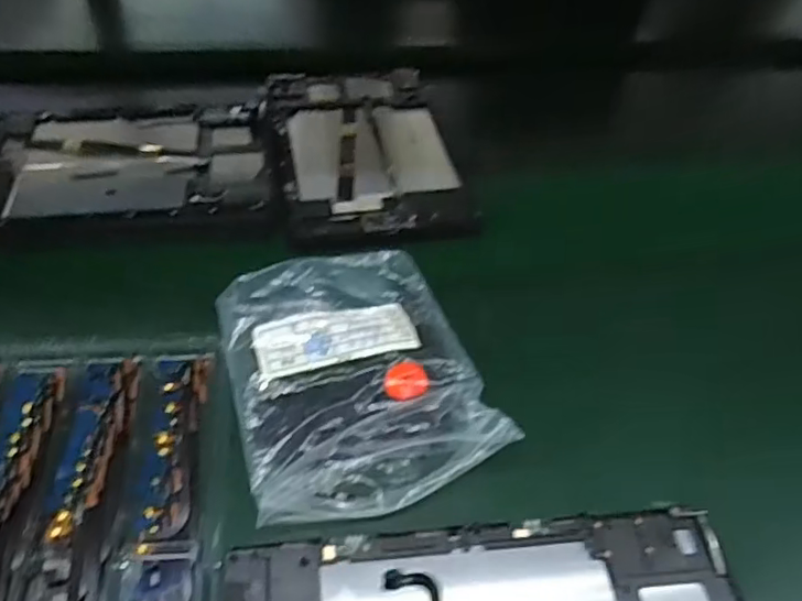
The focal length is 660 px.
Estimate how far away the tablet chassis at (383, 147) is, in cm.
54.9
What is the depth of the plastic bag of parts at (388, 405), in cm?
38.9
